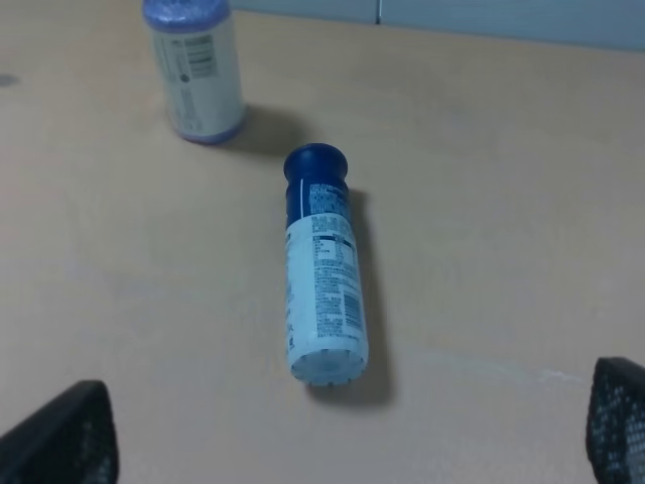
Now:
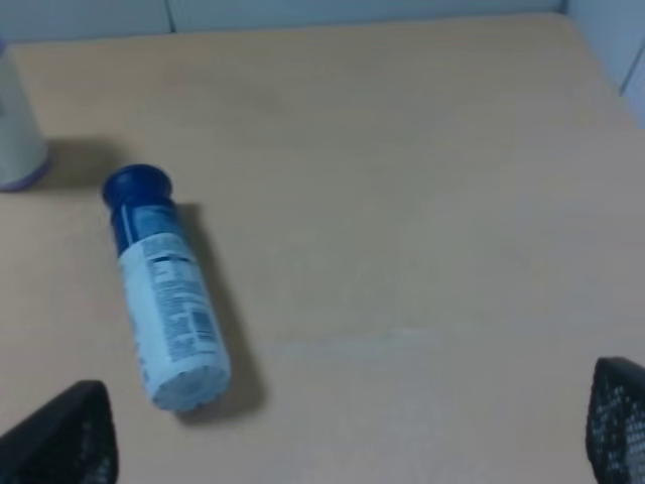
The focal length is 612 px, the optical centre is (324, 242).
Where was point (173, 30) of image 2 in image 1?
[378, 22]
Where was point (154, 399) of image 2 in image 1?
[293, 367]
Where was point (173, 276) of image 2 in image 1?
[335, 257]
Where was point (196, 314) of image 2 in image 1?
[348, 297]
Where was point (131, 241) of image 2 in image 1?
[303, 214]
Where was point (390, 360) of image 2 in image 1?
[531, 396]
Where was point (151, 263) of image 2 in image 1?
[317, 239]
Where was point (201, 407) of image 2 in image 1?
[332, 387]
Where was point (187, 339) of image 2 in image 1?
[336, 319]
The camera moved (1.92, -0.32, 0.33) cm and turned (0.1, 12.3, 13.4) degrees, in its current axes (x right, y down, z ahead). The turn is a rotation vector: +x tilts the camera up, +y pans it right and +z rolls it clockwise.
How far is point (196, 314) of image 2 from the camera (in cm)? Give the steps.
In image 1: (348, 297)
Lens distortion: small
Without the rotation = (348, 297) rotated by (-0.1, -12.3, -13.4) degrees = (229, 307)
Disparity in x = 229 - 196 = 33 px
Pixels from centre = 229 - 324 = -95 px
Depth = (focal length · move right - pixels from centre · move ahead) / disparity = (612 · 1.92 - (-95) · 0.33) / 33 = (1175.04 - (-31.35)) / 33 = 1206.39 / 33 = 36.6 cm
